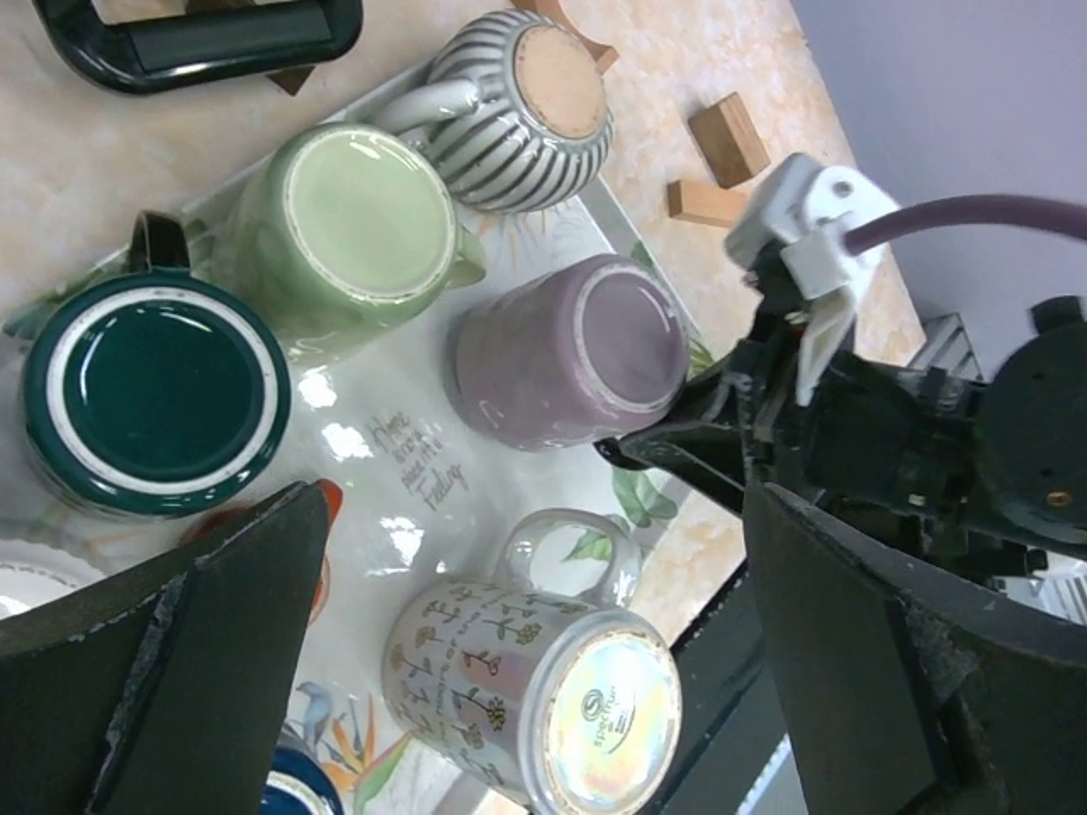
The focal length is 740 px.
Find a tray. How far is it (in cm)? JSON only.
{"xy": [442, 488], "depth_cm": 38.9}
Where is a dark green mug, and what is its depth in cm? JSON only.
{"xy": [157, 377], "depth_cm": 24.0}
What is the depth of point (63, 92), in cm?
31.2
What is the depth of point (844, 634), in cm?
10.1
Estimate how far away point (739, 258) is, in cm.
25.0
